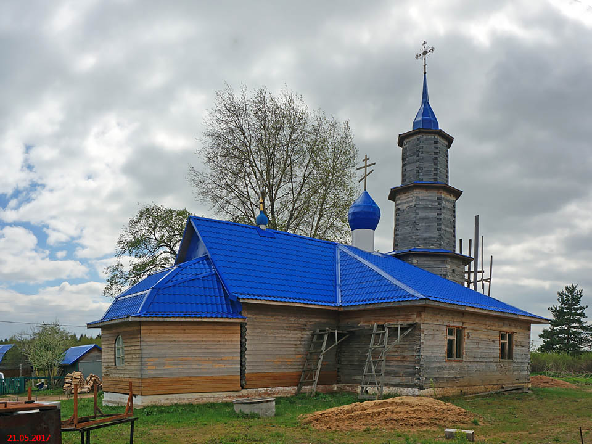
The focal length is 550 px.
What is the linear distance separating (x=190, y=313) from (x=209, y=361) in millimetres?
1506

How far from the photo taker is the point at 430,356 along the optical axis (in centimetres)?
1716

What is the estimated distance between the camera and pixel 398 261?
24.0 m

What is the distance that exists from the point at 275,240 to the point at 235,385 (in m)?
6.11

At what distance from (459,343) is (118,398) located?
441 inches

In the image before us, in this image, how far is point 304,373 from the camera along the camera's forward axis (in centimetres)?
1781

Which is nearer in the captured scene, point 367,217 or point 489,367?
point 489,367

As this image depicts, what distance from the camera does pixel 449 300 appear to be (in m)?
18.1

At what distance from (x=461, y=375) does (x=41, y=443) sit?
1535 centimetres

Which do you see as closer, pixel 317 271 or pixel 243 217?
pixel 317 271

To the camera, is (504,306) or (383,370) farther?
(504,306)

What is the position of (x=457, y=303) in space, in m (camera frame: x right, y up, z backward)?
(5.21, -2.64, -17.86)

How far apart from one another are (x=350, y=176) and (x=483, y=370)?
1524cm

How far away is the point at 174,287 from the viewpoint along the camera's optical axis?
52.4 feet

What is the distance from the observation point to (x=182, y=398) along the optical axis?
15.1 meters

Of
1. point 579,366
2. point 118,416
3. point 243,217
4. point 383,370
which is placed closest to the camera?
point 118,416

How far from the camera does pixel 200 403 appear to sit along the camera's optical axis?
15.3 m

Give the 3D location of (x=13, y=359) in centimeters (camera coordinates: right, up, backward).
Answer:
(-2050, -1001, -4012)

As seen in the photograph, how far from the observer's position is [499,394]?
20109mm

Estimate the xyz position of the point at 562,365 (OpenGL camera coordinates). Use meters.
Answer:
(17.51, -9.41, -36.25)

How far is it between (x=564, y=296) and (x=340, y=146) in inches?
993

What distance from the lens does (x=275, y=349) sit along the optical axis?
17.3 meters

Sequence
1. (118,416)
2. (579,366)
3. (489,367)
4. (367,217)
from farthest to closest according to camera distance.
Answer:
(579,366) → (367,217) → (489,367) → (118,416)
